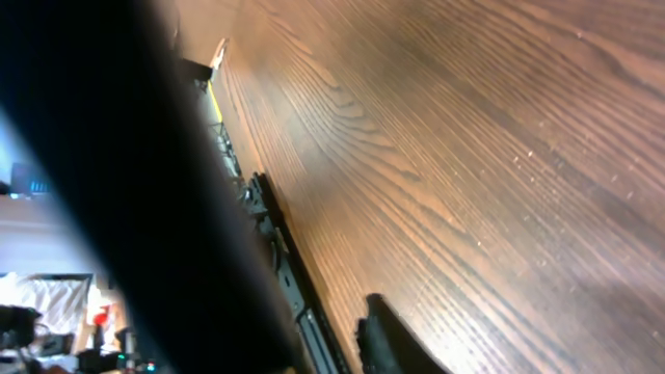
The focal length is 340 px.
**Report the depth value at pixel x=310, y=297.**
Estimated at 422 mm.

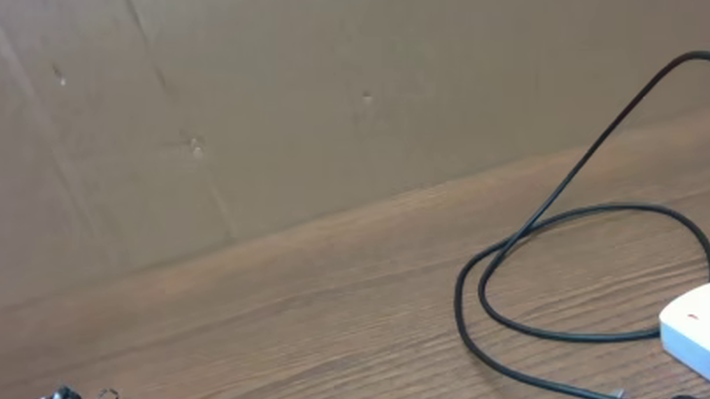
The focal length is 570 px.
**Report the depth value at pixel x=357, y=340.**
Estimated at 426 mm.

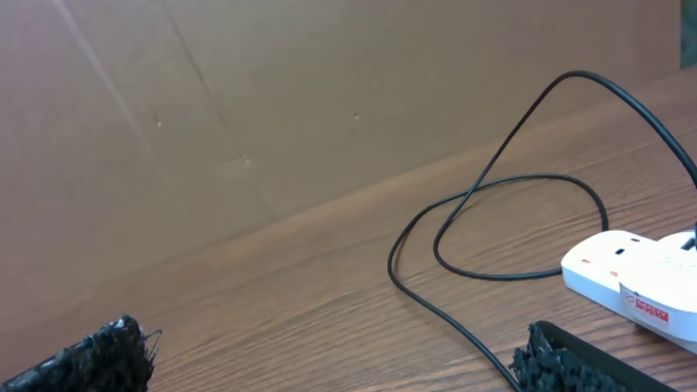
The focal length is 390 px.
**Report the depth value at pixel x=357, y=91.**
Estimated at 585 mm.

